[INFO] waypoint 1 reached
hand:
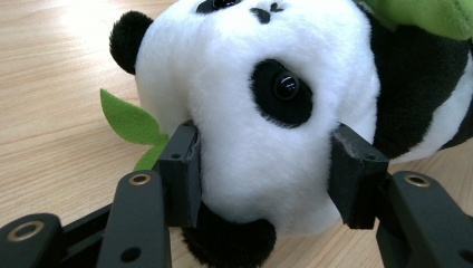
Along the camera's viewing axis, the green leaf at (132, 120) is 11.8 centimeters out.
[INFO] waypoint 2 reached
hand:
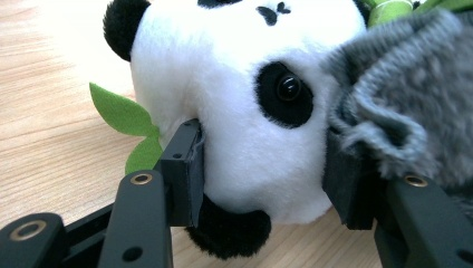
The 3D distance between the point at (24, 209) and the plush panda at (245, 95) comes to 12.7 centimeters.
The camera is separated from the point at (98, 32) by 20.7 centimeters.
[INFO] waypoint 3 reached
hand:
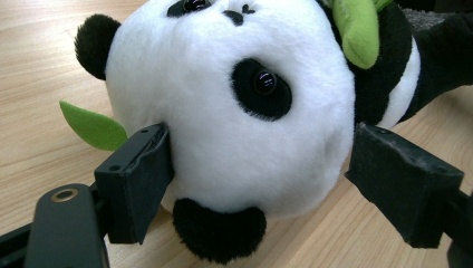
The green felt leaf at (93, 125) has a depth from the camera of 11.7 centimeters.
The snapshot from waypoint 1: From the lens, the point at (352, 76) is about 8.0 centimeters away.
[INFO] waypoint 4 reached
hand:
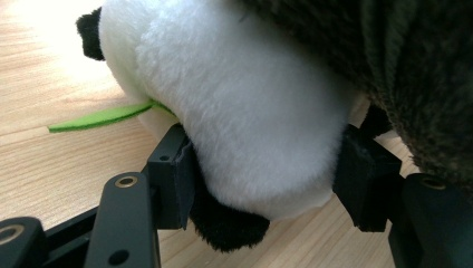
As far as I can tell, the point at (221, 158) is 8.3 centimeters from the camera.
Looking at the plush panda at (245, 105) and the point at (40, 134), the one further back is the point at (40, 134).
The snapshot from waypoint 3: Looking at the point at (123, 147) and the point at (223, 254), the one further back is the point at (223, 254).
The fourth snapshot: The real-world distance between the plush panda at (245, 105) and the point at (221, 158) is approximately 2.0 centimeters.
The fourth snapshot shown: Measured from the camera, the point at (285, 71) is 8.8 centimeters away.
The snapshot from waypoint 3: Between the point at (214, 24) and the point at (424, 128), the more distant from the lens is the point at (424, 128).
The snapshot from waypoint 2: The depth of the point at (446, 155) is 8.6 centimeters.
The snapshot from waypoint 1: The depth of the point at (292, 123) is 7.7 centimeters.
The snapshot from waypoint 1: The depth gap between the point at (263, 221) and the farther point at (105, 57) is 11.4 centimeters.
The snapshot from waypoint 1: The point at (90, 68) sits 18.7 centimeters from the camera.
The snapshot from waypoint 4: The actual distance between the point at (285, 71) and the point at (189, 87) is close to 3.5 centimeters.
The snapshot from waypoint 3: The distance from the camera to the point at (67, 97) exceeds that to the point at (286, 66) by 8.5 centimeters.
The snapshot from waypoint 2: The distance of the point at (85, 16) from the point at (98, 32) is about 2.6 centimeters.
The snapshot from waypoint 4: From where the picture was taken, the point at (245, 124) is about 8.2 centimeters away.
